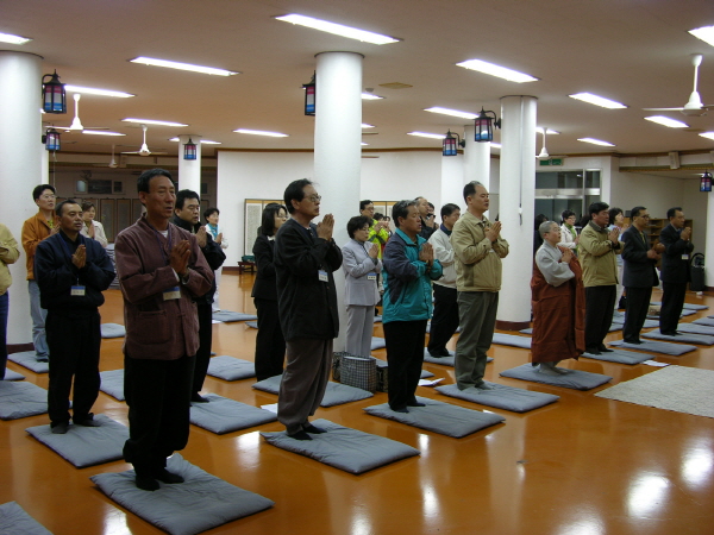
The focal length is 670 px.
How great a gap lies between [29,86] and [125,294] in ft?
15.8

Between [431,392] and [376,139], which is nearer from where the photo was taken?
[431,392]

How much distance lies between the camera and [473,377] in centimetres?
552

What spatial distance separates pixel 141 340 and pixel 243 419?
5.30 feet

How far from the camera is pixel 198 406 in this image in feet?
16.1

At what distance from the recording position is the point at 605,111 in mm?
10258

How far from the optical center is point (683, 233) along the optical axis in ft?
27.6

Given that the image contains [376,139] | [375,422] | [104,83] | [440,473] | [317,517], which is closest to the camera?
[317,517]

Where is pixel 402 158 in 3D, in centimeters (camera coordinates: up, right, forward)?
(252, 106, 1539)

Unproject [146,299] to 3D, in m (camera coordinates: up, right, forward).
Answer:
(-0.15, -0.99, 3.14)

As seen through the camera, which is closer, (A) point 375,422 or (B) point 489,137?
(A) point 375,422

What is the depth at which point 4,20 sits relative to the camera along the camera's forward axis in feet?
19.0

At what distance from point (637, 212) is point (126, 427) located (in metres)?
6.06

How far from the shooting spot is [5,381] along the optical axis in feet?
18.1

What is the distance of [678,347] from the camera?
25.0 feet

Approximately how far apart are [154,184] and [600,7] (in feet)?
13.0

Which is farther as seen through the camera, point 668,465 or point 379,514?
point 668,465

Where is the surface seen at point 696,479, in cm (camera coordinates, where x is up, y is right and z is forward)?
(-119, 190, 373)

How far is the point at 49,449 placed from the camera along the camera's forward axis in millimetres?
4004

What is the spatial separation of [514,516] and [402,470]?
77 cm

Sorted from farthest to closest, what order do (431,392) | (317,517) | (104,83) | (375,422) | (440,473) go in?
(104,83), (431,392), (375,422), (440,473), (317,517)

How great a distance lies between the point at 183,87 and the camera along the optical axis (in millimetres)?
8828

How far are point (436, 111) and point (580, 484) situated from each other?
7.68 metres
